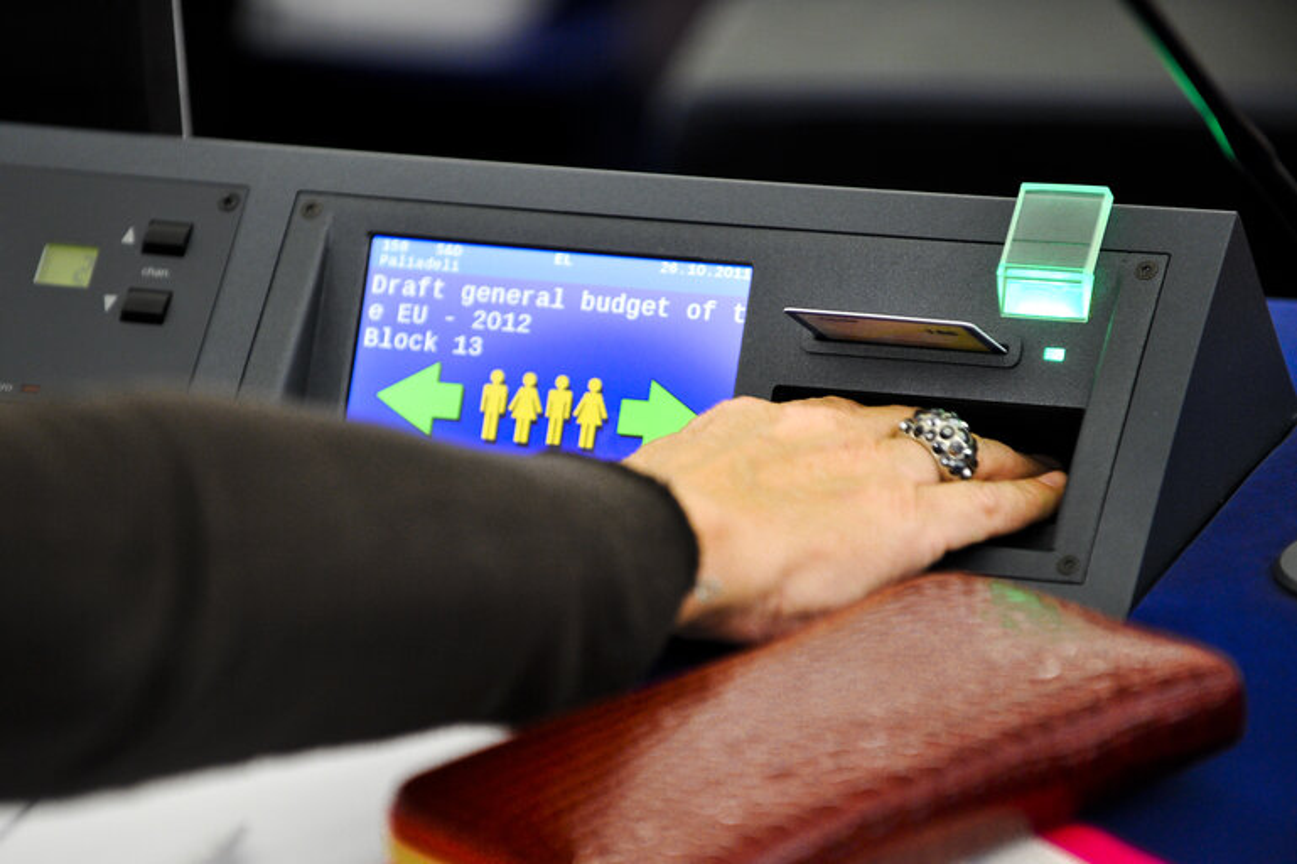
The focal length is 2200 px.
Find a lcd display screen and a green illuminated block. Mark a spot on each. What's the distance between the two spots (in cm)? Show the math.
Lcd display screen: pixel (542, 343), depth: about 63.2 cm
Green illuminated block: pixel (1053, 250), depth: about 59.3 cm
Difference across the image: about 14.2 cm
Depth difference = 63.2 - 59.3 = 3.9 cm
Distance = sqrt(difference across the image^2 + depth difference^2) = sqrt(14.2^2 + 3.9^2) = 14.7 cm
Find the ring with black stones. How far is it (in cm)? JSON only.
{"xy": [945, 441], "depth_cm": 58.1}
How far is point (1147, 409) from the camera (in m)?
0.57
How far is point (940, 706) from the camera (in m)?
0.45
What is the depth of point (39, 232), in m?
0.69
